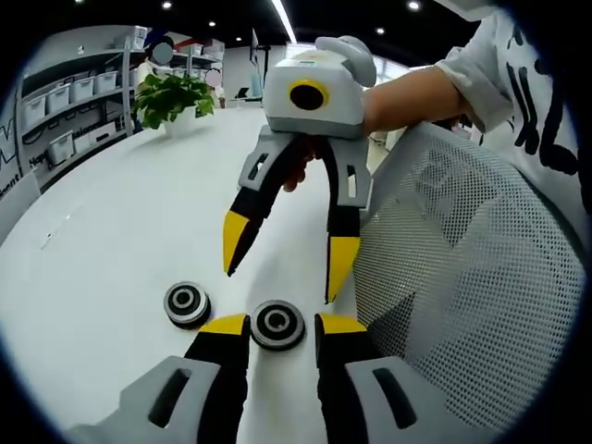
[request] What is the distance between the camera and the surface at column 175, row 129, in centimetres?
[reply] The surface at column 175, row 129 sits about 62.7 cm away.
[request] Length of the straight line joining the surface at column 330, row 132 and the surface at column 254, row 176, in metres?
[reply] It's about 0.071 m.
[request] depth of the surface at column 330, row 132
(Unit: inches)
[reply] That's 5.5 in.
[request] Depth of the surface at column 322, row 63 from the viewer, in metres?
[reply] I'd estimate 0.092 m.
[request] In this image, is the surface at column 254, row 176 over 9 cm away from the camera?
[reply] yes
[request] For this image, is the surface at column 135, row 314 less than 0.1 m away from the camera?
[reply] no
